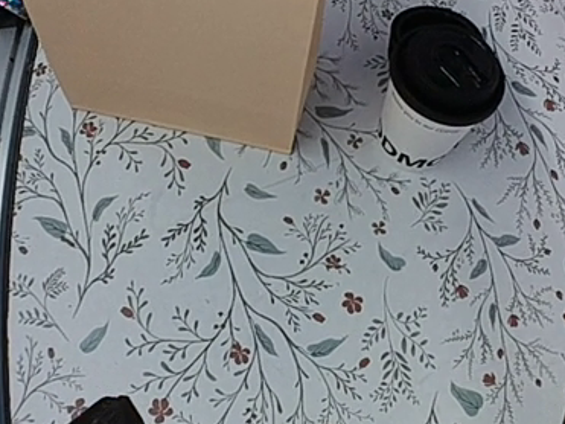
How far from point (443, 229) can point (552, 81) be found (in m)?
0.236

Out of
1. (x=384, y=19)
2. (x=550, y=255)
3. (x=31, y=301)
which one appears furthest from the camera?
(x=384, y=19)

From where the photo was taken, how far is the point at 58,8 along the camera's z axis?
31.7 centimetres

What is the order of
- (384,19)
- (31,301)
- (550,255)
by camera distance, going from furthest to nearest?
(384,19)
(550,255)
(31,301)

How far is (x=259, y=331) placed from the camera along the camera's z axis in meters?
0.388

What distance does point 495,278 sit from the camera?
1.365ft

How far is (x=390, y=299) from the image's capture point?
0.404m

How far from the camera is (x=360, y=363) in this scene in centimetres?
38.3

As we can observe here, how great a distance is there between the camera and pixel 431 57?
1.136 feet

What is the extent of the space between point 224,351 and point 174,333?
0.132 feet

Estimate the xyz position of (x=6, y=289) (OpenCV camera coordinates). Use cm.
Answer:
(-22.5, 6.6, 38.1)

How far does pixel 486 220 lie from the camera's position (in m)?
0.436

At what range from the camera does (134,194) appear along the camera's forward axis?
0.421 m

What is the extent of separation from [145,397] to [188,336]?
0.188 feet

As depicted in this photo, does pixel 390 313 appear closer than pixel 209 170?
Yes

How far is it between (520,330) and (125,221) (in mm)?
339

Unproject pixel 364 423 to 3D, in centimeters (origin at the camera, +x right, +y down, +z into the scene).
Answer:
(5.8, 16.0, 36.6)

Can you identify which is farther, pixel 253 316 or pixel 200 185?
pixel 200 185

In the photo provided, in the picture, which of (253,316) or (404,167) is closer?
(253,316)

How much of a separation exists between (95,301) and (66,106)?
0.184 m

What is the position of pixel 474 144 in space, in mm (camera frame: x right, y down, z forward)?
(181, -63, 465)

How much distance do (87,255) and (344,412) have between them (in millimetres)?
233

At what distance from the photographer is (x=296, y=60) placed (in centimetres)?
32.3
